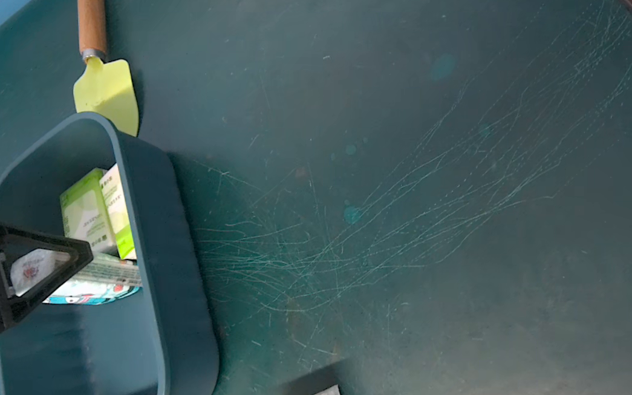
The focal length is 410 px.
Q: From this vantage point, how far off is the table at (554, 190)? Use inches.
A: 9.1 inches.
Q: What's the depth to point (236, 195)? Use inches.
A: 14.0 inches.
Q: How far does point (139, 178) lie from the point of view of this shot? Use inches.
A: 13.3 inches.
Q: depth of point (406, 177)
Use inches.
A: 11.1 inches.
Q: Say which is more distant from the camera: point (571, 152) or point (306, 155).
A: Point (306, 155).
